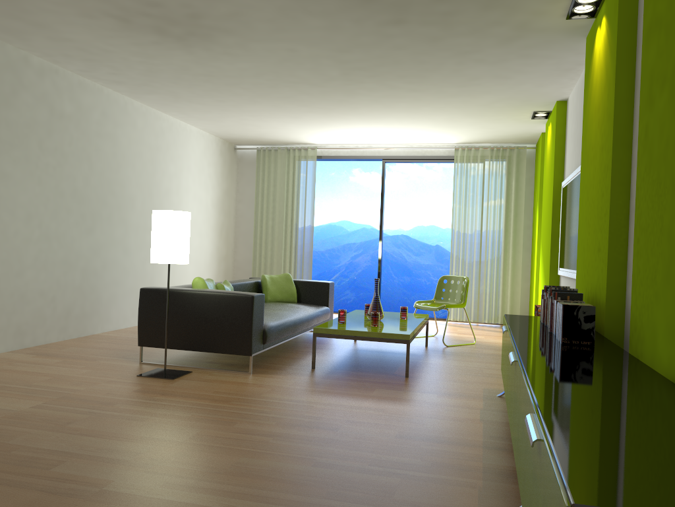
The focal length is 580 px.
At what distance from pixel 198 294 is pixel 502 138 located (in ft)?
17.0

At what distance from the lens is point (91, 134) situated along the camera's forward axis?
6.05 meters

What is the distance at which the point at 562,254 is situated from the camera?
5657 millimetres

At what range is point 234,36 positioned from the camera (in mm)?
4579

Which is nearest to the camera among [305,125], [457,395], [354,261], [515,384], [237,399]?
[515,384]

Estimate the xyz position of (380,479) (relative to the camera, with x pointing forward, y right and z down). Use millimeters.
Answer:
(2571, 187, 993)

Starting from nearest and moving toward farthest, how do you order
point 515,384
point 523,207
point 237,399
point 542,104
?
point 515,384, point 237,399, point 542,104, point 523,207

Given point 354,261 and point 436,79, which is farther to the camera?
point 354,261

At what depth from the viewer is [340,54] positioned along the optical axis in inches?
193

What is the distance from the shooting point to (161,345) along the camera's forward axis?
4.76 m

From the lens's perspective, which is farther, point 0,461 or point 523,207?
point 523,207

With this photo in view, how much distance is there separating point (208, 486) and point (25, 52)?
4451 millimetres

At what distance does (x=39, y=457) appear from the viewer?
8.77 feet

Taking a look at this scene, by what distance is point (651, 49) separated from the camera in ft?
8.31

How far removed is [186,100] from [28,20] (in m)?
2.33

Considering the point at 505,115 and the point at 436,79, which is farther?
the point at 505,115

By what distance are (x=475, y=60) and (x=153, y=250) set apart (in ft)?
9.99

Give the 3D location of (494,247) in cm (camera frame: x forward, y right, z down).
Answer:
(852, 229, -8)

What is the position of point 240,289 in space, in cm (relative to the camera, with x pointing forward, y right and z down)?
(620, -103, 38)

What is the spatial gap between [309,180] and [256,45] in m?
4.44

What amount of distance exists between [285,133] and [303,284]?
8.49 ft

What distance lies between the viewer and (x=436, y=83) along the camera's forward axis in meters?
5.62

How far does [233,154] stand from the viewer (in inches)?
371
